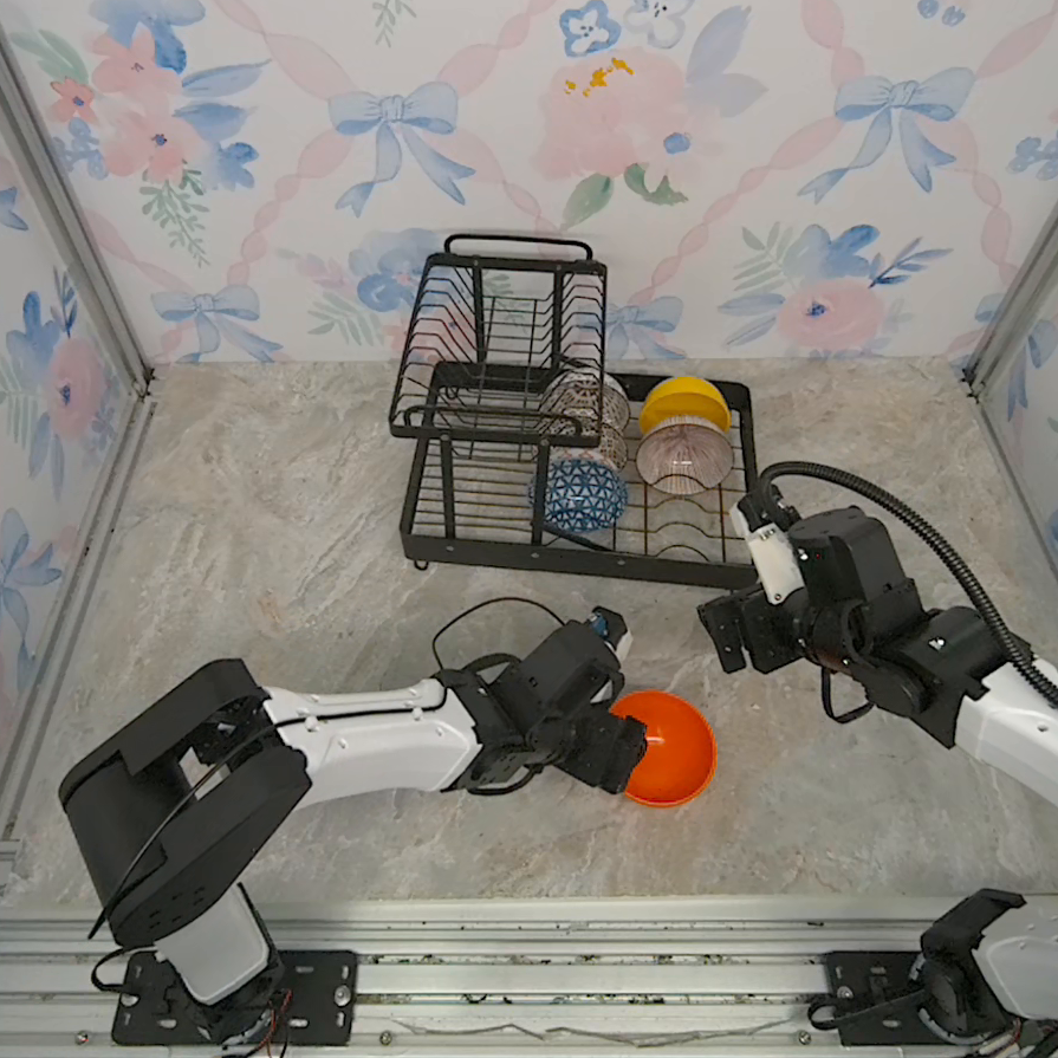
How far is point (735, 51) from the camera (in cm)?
93.2
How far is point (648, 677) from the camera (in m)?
0.95
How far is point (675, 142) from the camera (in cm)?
101.0
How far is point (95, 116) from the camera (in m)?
0.97
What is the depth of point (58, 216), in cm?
102.8
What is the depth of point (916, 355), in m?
1.25
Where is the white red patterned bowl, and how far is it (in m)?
(596, 411), 0.846 m
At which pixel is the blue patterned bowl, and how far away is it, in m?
(585, 497), 1.057 m
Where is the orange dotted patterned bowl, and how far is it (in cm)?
(599, 436), 84.3 cm
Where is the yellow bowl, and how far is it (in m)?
(679, 396), 1.073 m
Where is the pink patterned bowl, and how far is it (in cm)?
(685, 455), 109.8 cm
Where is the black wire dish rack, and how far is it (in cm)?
(526, 453), 88.8 cm
